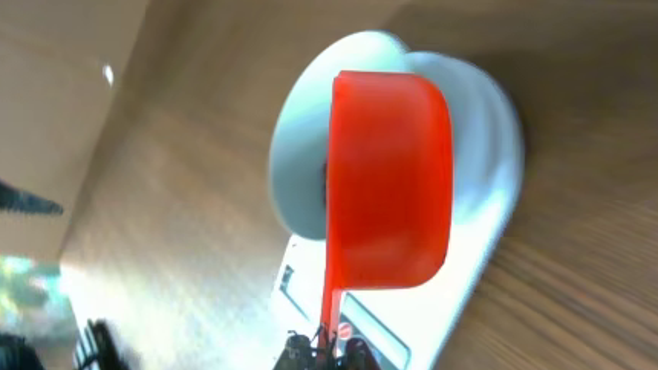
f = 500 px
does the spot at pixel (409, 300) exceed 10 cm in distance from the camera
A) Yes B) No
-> A) Yes
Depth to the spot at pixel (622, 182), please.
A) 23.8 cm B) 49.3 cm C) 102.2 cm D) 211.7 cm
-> A) 23.8 cm
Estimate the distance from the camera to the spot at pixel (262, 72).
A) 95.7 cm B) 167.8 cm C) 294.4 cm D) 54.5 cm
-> D) 54.5 cm
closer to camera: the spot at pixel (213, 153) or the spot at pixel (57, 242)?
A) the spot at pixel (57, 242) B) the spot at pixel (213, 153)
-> B) the spot at pixel (213, 153)
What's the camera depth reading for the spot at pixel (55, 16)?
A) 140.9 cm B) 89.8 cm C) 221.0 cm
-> B) 89.8 cm
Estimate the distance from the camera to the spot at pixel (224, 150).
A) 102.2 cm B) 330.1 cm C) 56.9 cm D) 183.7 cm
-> C) 56.9 cm
